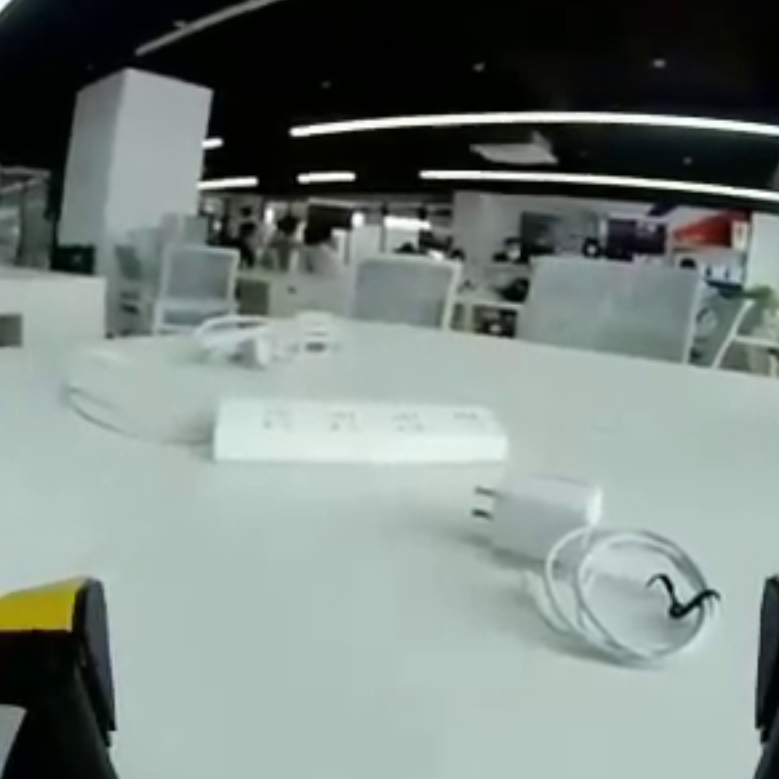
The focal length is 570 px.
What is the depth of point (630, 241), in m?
4.305
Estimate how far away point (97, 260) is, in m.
3.852
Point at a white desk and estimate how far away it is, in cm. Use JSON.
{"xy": [385, 774], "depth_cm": 12.2}
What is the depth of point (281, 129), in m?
4.950
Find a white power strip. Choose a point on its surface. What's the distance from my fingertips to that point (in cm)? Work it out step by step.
Where the fingertips would meet: pixel (481, 577), depth ≈ 12.8 cm
White power strip: pixel (361, 430), depth ≈ 36.6 cm
Forward = object depth - fingertip depth = 36.6 - 12.8 = 23.8 cm
Right of the fingertips ≈ -5.9 cm
Down from the fingertips ≈ 0.0 cm
Straight-line distance = √(forward² + right² + down²) = √(23.8² + (-5.9)² + 0.0²) = 24.5 cm
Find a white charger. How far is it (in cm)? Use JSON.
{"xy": [540, 510], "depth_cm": 25.0}
